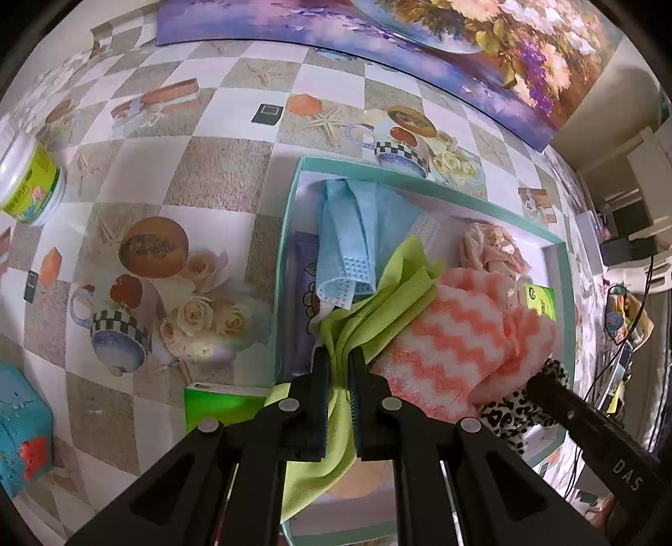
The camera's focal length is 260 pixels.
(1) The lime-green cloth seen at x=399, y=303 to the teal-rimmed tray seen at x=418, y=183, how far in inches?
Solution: 3.3
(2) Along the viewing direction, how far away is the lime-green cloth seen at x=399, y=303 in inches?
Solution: 4.8
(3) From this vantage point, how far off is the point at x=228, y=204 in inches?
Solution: 5.8
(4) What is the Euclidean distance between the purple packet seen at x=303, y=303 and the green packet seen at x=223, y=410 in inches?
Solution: 2.7
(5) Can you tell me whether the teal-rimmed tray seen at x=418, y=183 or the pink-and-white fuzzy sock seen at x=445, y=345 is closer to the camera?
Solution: pink-and-white fuzzy sock
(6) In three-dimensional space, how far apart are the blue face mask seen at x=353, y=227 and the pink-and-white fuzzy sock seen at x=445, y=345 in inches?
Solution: 3.0
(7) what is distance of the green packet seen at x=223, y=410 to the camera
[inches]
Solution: 4.2
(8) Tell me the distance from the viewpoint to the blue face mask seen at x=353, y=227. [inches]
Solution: 4.9
